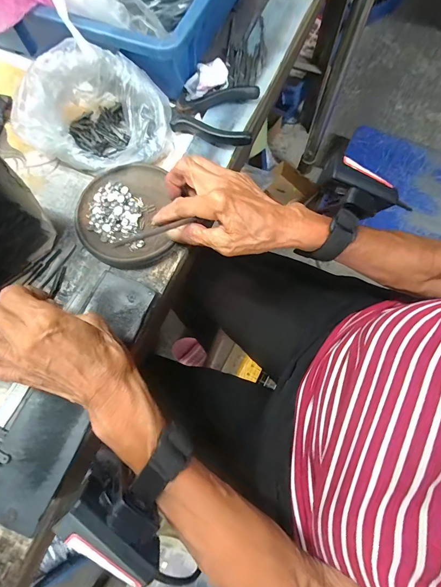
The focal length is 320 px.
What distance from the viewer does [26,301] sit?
22.1 cm

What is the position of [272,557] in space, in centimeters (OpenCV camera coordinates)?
(3.4, 17.6, 21.5)

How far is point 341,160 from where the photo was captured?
11.61 inches

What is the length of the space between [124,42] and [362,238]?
31.0 cm

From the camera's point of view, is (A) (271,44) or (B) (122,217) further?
(A) (271,44)

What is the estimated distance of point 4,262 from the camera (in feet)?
1.022

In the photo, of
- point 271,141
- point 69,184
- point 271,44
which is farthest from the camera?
point 271,141

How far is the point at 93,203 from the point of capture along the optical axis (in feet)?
1.092

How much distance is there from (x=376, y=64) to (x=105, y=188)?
4.791ft

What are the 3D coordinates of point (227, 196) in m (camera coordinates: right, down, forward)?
(0.006, -0.085, 0.280)

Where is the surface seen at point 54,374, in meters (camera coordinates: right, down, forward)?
(-0.115, 0.056, 0.222)

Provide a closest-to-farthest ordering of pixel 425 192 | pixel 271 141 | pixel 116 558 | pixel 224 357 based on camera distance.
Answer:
pixel 116 558 < pixel 224 357 < pixel 425 192 < pixel 271 141

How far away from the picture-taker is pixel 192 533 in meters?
0.210

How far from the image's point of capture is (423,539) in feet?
0.613

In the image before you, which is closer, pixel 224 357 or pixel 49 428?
pixel 49 428

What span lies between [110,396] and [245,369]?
0.933 ft

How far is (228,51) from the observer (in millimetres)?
404

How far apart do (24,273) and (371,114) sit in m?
1.372

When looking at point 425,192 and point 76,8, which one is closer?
point 76,8

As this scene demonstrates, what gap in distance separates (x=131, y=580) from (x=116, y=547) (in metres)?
0.023

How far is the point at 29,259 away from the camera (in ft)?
1.050

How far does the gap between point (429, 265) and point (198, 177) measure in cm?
23.2

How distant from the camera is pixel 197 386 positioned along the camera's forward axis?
425mm
